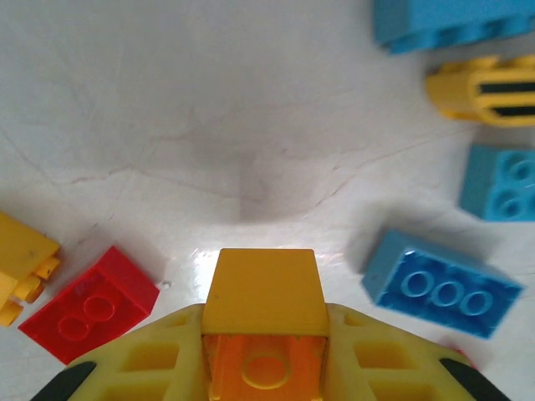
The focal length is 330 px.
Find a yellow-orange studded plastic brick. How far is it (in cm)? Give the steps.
Location: (489, 91)
Endpoints: (480, 58), (480, 121)
Span in pixels = 121 - 58 = 63 px
Real span: about 2.2 cm
Depth = focal length * real span / span in pixels = 330 * 2.2 / 63 = 11.5 cm
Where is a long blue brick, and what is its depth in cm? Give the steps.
Location: (420, 279)
Endpoints: (369, 261), (507, 310)
Span in pixels = sqrt((507 - 369)^2 + (310 - 261)^2) = 146 px
Real span: about 6.7 cm
Depth = focal length * real span / span in pixels = 330 * 6.7 / 146 = 15.1 cm
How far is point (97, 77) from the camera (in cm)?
13.2
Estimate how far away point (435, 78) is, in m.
0.13
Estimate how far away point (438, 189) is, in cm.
15.6
